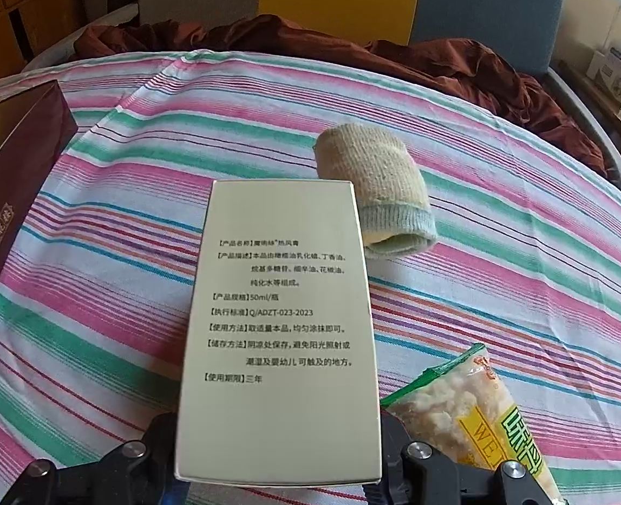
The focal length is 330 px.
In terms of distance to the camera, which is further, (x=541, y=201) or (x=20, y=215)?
(x=541, y=201)

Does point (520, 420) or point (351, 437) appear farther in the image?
point (520, 420)

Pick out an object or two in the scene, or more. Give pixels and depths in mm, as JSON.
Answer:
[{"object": "white printed carton", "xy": [276, 331], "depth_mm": 84}, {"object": "rolled beige sock", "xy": [377, 195], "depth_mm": 147}, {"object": "brown cloth", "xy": [439, 60], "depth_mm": 397}, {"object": "snack pack", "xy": [477, 418], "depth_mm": 107}]

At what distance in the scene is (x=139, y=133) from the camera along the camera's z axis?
8.91 inches

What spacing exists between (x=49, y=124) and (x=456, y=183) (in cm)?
30.6

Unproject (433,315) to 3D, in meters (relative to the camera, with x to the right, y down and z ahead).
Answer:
(0.063, 0.030, 0.158)

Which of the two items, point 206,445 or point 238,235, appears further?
point 238,235

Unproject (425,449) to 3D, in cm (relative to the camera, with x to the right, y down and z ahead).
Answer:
(3.3, 5.1, 7.5)

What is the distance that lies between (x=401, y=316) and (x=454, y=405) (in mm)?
54

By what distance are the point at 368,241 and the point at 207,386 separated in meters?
0.103

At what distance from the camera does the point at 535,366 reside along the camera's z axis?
5.81 inches

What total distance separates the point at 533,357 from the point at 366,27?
31.24 inches

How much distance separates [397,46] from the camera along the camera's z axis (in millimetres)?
427

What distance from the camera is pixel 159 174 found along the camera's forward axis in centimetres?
19.2

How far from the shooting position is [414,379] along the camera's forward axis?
0.126m

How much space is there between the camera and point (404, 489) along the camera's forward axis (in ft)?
0.209

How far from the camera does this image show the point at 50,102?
179 millimetres

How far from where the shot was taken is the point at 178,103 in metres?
0.248
